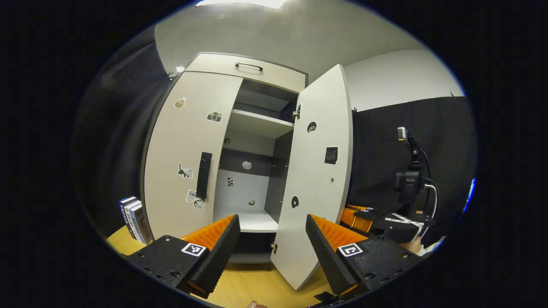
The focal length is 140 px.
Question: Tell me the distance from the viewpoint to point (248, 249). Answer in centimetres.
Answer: 52.9 cm

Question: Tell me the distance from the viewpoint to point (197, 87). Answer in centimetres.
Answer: 36.3 cm

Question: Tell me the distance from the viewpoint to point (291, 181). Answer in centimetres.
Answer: 41.3 cm

